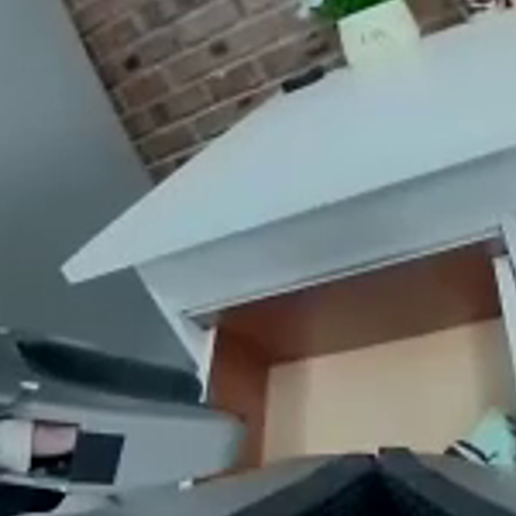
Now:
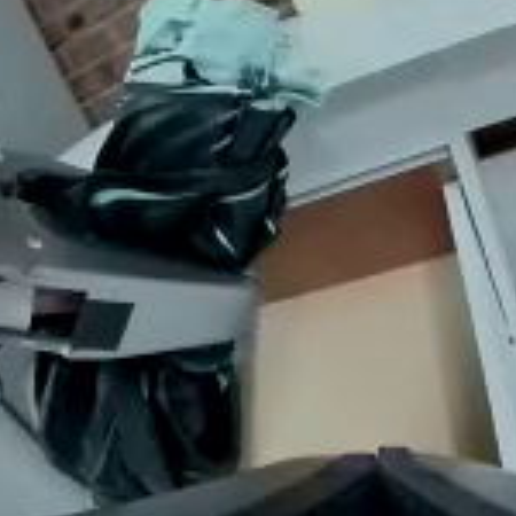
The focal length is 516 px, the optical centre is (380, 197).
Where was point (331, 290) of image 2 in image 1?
[379, 347]
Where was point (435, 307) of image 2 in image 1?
[480, 372]
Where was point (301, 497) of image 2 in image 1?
on the gripper
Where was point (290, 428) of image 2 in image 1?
hidden
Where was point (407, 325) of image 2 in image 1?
[452, 385]
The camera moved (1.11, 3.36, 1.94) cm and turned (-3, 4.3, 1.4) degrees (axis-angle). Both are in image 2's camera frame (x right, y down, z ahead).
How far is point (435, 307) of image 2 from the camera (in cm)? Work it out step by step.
Match in image 1: (480, 372)
Lens distortion: too large to triangulate
Depth: about 43.8 cm
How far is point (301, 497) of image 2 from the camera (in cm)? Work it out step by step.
Match in image 1: it moves with the camera, so can't triangulate
Depth: about 8.6 cm
